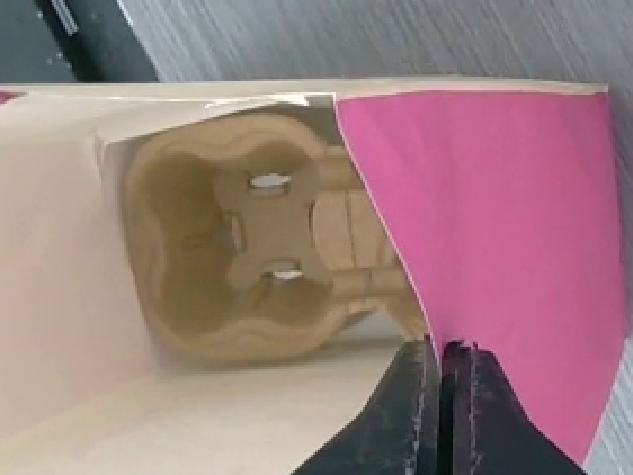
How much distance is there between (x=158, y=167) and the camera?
0.404 metres

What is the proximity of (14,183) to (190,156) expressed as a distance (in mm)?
74

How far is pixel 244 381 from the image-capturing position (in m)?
0.398

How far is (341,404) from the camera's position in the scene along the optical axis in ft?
1.152

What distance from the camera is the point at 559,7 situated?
358 millimetres

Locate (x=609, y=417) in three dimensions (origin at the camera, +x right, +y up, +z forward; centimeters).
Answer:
(13.0, -8.1, 37.8)

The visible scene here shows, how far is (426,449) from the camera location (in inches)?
3.77

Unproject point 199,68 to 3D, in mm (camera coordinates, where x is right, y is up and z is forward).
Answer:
(-54, 80, 437)

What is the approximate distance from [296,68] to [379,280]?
0.108m

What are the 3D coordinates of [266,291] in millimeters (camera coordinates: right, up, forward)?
(-21, -25, 413)

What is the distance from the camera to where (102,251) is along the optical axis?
40.3cm

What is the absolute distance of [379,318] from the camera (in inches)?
15.61

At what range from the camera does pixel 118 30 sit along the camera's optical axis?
1.511ft

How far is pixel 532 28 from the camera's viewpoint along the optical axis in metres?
0.364

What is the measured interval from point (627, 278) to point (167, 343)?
0.208 metres
